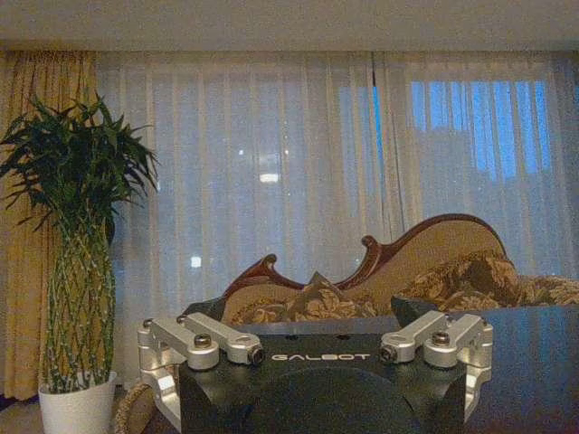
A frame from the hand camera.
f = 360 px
Say the depth of the surface at (475, 146).
Answer: 2.83 meters
Say the depth of the surface at (339, 24).
Answer: 2.21 meters
Say the depth of the surface at (14, 257).
Answer: 2.29 meters
Say the depth of the surface at (104, 79).
Answer: 2.58 meters
Say the depth of the surface at (428, 254).
Answer: 2.00 meters
Say the depth of the surface at (313, 222).
Answer: 2.70 meters
